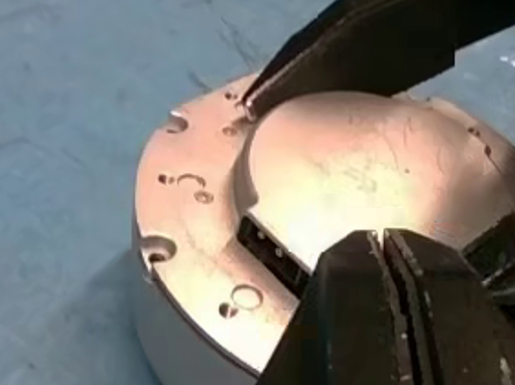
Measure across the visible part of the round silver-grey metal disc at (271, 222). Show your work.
True size ≈ 7.3 cm
Opposite edges: (137, 332), (422, 101)
Apparent size = √((422 − 137)² + (332 − 101)²) = 367 px
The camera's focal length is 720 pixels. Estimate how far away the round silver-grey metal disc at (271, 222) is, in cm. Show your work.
Distance from the camera = focal length × true size ÷ apparent size = 720 × 7.3 ÷ 367 = 14.3 cm
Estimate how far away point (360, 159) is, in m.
0.135
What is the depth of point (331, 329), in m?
0.071
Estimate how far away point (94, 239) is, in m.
0.165
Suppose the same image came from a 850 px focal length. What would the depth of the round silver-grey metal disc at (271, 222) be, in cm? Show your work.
Distance from the camera = focal length × true size ÷ apparent size = 850 × 7.3 ÷ 367 = 16.9 cm
